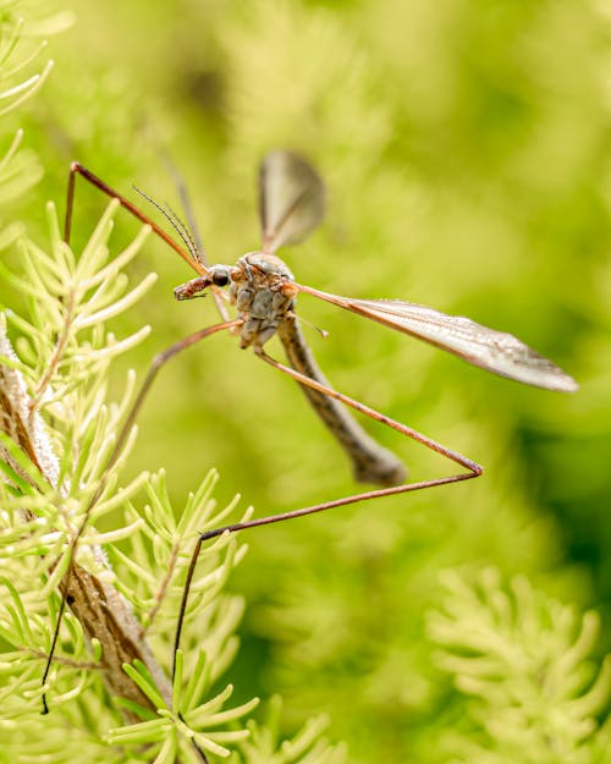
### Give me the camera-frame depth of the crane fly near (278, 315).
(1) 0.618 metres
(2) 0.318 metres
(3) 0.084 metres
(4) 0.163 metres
(3) 0.084 metres

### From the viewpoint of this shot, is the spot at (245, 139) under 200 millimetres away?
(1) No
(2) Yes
(2) Yes

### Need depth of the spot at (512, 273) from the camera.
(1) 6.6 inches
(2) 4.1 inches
(2) 4.1 inches

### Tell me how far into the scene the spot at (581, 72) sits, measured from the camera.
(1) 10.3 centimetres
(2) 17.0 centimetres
(1) 10.3 centimetres

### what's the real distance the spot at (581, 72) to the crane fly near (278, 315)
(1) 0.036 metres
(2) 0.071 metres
(1) 0.036 metres

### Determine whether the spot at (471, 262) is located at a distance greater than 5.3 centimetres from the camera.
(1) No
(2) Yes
(2) Yes

